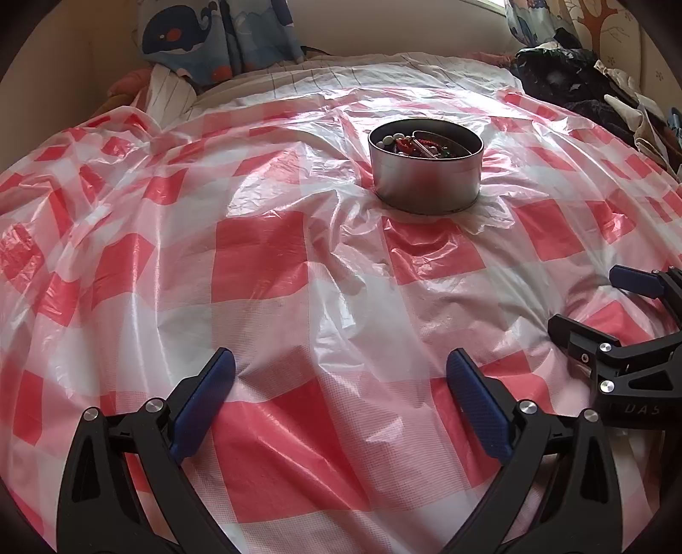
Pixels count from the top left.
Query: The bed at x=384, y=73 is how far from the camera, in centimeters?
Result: 55.3cm.
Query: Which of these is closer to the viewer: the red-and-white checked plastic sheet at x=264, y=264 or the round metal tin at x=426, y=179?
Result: That's the red-and-white checked plastic sheet.
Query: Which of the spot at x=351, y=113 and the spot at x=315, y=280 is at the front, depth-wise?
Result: Looks like the spot at x=315, y=280.
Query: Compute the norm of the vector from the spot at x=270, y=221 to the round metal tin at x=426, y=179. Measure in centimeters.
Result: My estimate is 11.1cm.
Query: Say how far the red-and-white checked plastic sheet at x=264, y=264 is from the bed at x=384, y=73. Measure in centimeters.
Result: It comes to 71.2cm.
